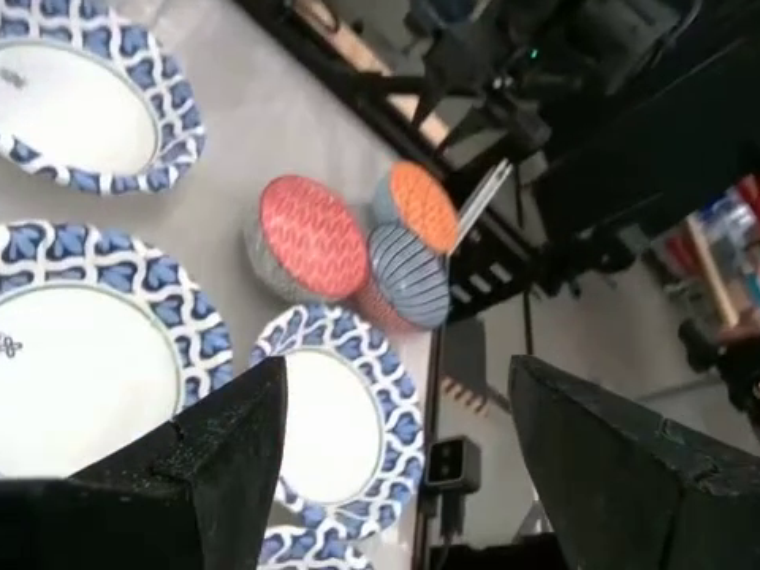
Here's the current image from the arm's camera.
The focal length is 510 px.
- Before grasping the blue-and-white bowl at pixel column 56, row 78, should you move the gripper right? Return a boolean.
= False
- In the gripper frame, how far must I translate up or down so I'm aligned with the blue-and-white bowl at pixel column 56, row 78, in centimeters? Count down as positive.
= -7.6
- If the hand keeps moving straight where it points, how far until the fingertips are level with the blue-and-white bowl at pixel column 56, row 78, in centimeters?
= 33.3
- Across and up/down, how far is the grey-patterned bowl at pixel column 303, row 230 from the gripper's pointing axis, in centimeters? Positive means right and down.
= (-5.3, 4.7)
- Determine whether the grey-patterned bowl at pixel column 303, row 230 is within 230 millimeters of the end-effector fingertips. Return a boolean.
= False
